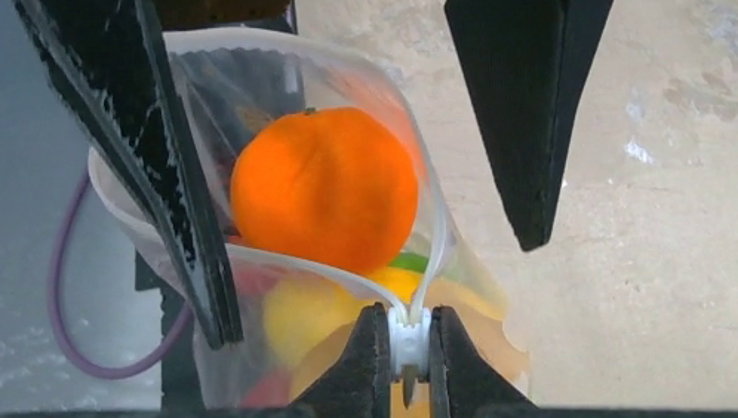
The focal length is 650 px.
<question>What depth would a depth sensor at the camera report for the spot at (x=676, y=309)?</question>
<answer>About 16.8 inches.</answer>
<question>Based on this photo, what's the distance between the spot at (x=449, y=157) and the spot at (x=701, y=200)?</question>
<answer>About 7.5 inches.</answer>
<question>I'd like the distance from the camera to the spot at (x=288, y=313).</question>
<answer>About 6.3 inches.</answer>
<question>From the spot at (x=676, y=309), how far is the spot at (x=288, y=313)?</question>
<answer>About 14.0 inches.</answer>
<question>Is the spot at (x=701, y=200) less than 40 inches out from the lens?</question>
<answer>Yes.</answer>
